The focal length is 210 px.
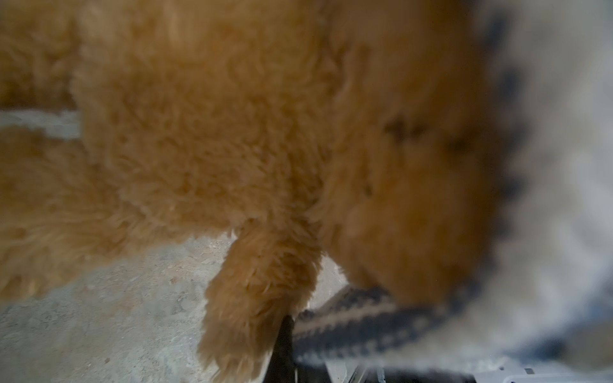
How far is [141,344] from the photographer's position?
22.6cm

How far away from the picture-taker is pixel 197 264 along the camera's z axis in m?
0.30

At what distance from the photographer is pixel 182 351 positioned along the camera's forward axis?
0.24 meters

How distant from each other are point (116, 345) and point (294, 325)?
0.786 feet

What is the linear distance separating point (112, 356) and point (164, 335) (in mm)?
46

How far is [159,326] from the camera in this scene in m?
0.24

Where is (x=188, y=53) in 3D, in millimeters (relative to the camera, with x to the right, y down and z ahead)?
(-30, -40, 61)

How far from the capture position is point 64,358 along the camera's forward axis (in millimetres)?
189

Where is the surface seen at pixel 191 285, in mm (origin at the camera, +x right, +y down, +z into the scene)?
(-139, 102, 285)

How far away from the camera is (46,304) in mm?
199

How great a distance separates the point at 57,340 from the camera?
19.2 centimetres

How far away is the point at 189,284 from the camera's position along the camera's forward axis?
0.28m

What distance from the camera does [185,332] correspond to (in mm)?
256

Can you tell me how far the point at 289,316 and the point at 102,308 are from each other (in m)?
0.24

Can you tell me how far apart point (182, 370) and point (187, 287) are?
8.5 cm

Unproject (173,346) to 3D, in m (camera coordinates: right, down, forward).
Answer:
(-0.139, 0.150, 0.242)
